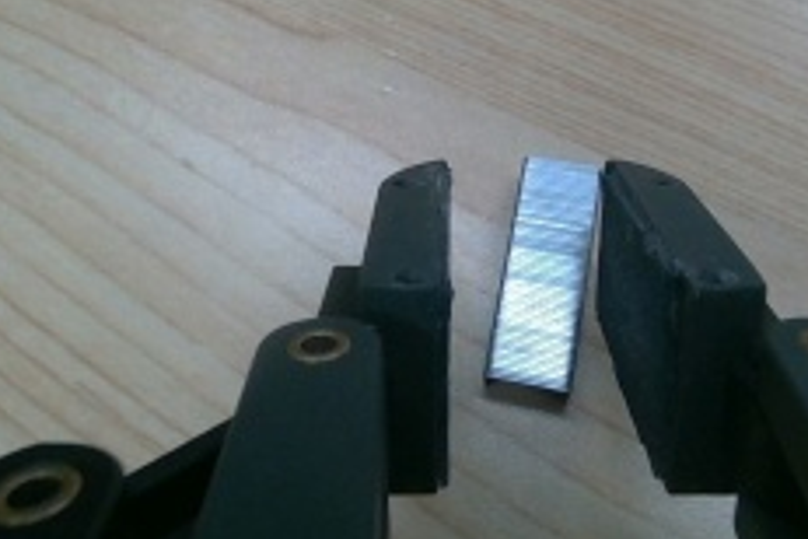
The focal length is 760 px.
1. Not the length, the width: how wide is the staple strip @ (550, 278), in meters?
The staple strip @ (550, 278): about 0.012 meters.
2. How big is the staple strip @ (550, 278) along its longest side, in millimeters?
I'd say 33 millimeters.
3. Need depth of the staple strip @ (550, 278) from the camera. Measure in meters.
Approximately 0.112 meters.
